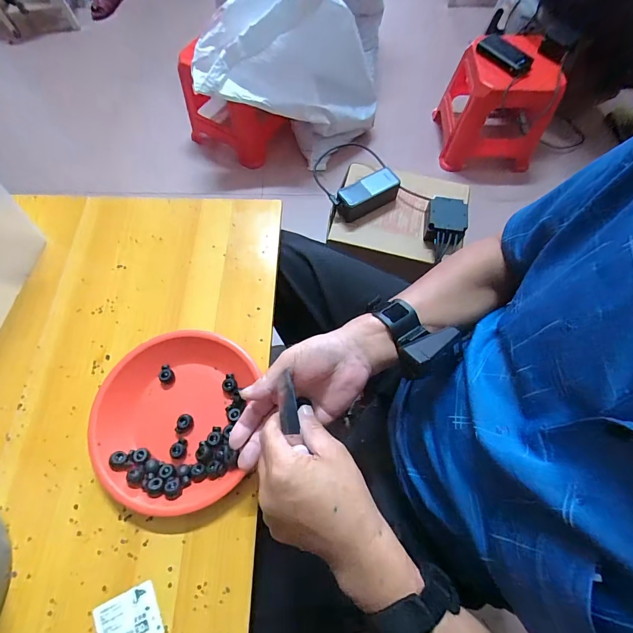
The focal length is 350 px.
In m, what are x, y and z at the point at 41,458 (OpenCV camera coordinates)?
(-0.315, 0.163, 0.398)

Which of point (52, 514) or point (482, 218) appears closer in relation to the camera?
point (52, 514)

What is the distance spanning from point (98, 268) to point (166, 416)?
0.237 meters

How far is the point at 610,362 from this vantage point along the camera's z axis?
0.691 feet

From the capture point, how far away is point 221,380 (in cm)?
43.3

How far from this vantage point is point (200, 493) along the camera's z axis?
1.213 ft

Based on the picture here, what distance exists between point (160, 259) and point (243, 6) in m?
0.744

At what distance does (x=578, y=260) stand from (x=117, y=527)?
1.651 feet

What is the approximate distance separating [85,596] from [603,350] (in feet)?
1.658

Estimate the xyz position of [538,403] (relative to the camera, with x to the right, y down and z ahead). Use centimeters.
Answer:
(16.8, 6.6, 26.3)

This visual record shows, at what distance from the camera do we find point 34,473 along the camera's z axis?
0.393 metres

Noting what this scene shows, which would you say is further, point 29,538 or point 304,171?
point 304,171

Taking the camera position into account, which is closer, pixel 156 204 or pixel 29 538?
pixel 29 538

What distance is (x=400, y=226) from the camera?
2.436 feet

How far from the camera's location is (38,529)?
1.225 feet

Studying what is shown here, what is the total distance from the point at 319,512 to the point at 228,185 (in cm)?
116.0

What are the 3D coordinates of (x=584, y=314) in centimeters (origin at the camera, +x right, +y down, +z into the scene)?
(18.2, -0.2, 23.7)

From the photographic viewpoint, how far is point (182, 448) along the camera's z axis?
1.294 ft

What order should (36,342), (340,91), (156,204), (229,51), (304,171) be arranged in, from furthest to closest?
1. (304,171)
2. (340,91)
3. (229,51)
4. (156,204)
5. (36,342)

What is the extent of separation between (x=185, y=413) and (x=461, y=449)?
0.306 metres

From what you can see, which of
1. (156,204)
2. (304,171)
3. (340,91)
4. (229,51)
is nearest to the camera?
(156,204)

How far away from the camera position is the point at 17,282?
498 mm

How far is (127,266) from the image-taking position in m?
0.492
